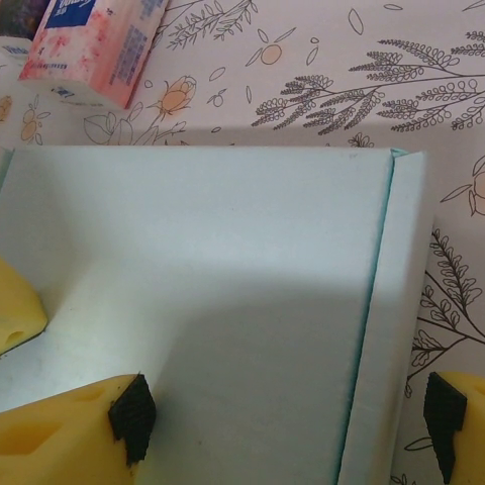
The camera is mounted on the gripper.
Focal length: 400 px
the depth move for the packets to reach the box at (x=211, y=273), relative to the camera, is closer
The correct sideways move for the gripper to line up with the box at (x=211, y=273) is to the left.
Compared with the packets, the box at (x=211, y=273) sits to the right in the photo.
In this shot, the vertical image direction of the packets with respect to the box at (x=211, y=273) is up.
